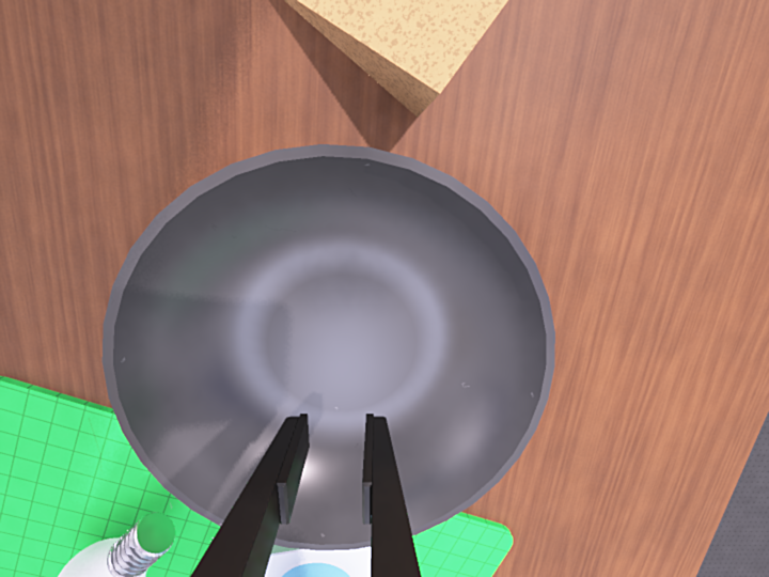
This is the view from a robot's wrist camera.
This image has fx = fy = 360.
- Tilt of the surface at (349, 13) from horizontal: 27 deg
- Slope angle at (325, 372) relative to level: 0 deg
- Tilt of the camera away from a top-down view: 17 deg
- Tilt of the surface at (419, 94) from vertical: 0 deg
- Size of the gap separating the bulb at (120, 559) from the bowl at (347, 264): 3.5 centimetres
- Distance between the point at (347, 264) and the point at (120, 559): 14.2 centimetres
